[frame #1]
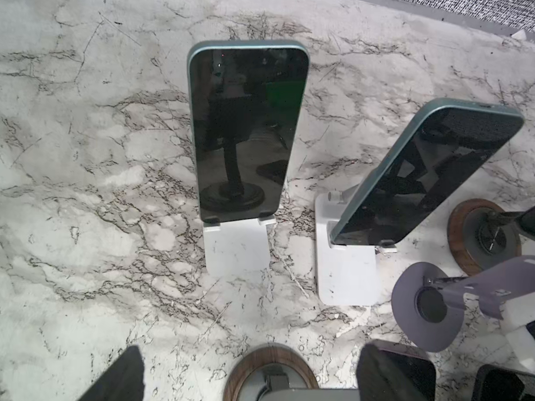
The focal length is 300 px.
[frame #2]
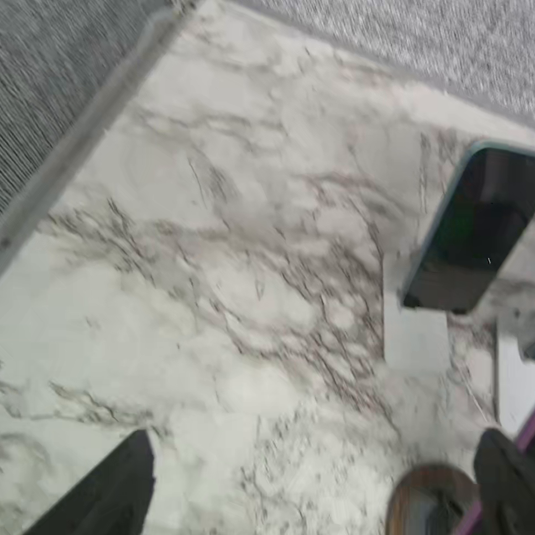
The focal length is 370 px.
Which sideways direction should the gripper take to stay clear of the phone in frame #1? Left
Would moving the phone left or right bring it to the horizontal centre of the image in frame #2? Left
